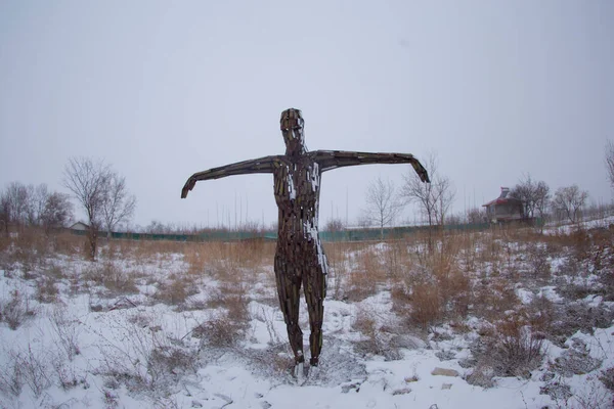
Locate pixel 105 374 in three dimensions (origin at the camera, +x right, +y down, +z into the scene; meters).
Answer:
(-1.90, 1.61, 3.13)

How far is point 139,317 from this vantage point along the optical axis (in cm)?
473

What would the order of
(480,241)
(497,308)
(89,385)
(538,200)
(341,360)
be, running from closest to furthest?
(89,385) → (341,360) → (497,308) → (480,241) → (538,200)

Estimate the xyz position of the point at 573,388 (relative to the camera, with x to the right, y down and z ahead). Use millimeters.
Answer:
(2052, 1414, 2561)

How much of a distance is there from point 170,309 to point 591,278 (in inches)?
292

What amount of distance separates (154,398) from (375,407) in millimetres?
1831

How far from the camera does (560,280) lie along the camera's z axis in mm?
6168

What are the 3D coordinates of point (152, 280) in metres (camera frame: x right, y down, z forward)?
(-3.59, 1.78, 7.76)

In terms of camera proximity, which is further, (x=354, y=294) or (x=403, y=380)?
(x=354, y=294)

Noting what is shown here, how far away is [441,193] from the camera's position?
10.4 metres

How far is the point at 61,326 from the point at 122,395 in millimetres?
2045

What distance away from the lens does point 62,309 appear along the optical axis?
4859mm

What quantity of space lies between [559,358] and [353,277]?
442 centimetres

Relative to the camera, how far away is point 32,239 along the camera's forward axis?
32.1 feet

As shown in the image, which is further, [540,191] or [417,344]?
[540,191]

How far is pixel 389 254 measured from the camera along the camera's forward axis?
32.1 ft

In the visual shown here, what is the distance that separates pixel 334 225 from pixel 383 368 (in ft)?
32.3

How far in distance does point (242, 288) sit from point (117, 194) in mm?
8422

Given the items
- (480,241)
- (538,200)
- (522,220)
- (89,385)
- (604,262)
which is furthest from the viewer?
(538,200)

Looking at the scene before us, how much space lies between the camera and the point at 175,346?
3.82m

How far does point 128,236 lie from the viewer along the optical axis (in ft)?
45.8

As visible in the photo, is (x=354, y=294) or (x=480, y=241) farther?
(x=480, y=241)

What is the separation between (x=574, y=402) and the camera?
2.42 m
